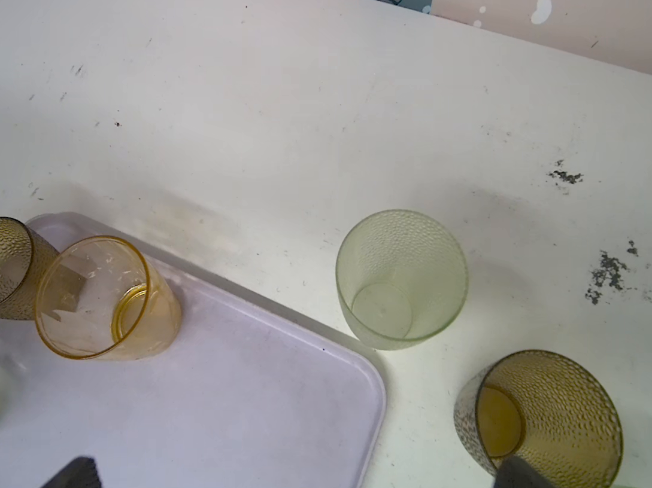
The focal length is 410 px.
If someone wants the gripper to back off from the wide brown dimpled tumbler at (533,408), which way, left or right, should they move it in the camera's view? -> left
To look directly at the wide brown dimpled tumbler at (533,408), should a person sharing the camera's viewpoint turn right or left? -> right
